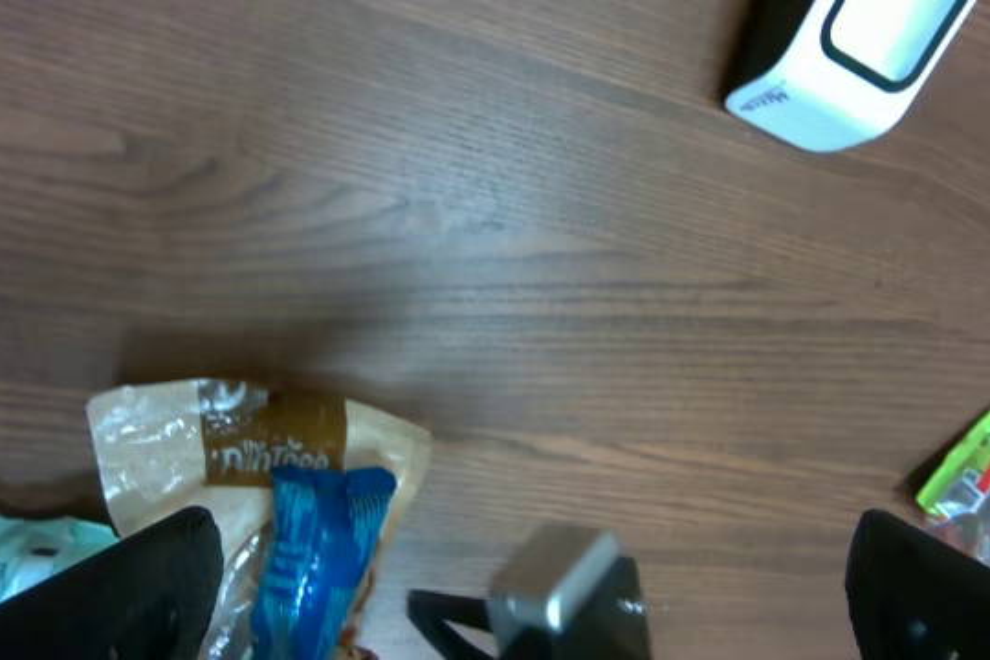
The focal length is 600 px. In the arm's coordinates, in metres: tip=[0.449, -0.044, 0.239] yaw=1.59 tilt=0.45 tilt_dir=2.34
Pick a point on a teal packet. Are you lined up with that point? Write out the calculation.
Teal packet: pixel (15, 550)
Going straight down, the gripper lands at: (373, 326)
Gap right in the picture ≈ -0.160 m
Gap up in the picture ≈ -0.089 m
Picture right, in the arm's axes = (cos(yaw), sin(yaw)) = (cos(1.59), sin(1.59)) = (-0.019, 1.000)
Picture up, in the arm's axes = (-sin(yaw), cos(yaw)) = (-1.000, -0.019)
Move = gap right × picture right + gap up × picture up = -0.160 × (-0.019, 1.000) + (-0.089) × (-1.000, -0.019) = (0.092, -0.158) m
Target = tip + move = (0.449, -0.044) + (0.092, -0.158) = (0.541, -0.202) m
Distance to move = √(0.092² + (-0.158)²) = 0.183 m
Lined up (within 0.02 m)? 0.183 ≥ 0.02, so no
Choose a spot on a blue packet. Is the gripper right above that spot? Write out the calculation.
Blue packet: pixel (329, 503)
Going straight down, the gripper lands at: (373, 326)
Gap right in the picture ≈ -0.027 m
Gap up in the picture ≈ -0.072 m
Picture right, in the arm's axes = (cos(yaw), sin(yaw)) = (cos(1.59), sin(1.59)) = (-0.019, 1.000)
Picture up, in the arm's axes = (-sin(yaw), cos(yaw)) = (-1.000, -0.019)
Move = gap right × picture right + gap up × picture up = -0.027 × (-0.019, 1.000) + (-0.072) × (-1.000, -0.019) = (0.073, -0.026) m
Target = tip + move = (0.449, -0.044) + (0.073, -0.026) = (0.522, -0.070) m
Distance to move = √(0.073² + (-0.026)²) = 0.077 m
Lined up (within 0.02 m)? 0.077 ≥ 0.02, so no
